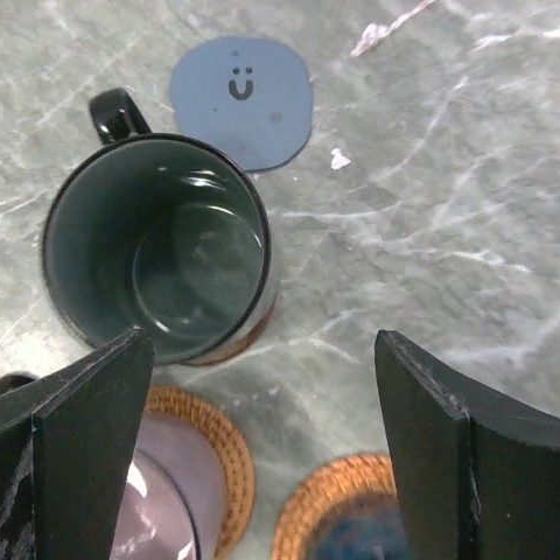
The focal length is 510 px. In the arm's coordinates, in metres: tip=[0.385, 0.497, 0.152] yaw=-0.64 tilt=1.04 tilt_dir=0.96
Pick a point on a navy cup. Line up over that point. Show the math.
Navy cup: at (351, 519)
Going straight down, the gripper lands at: (288, 352)
Gap right in the image ≈ 0.031 m
Gap up in the image ≈ -0.077 m
Image right, in the arm's axes = (cos(yaw), sin(yaw)) = (cos(-0.64), sin(-0.64)) = (0.802, -0.597)
Image up, in the arm's axes = (-sin(yaw), cos(yaw)) = (0.597, 0.802)
Move = gap right × image right + gap up × image up = 0.031 × (0.802, -0.597) + (-0.077) × (0.597, 0.802) = (-0.021, -0.080) m
New position = tip + move = (0.385, 0.497) + (-0.021, -0.080) = (0.364, 0.417) m
Length of the move = √((-0.021)² + (-0.080)²) = 0.083 m
Lined up to begin with (within 0.02 m)? 0.083 ≥ 0.02, so no
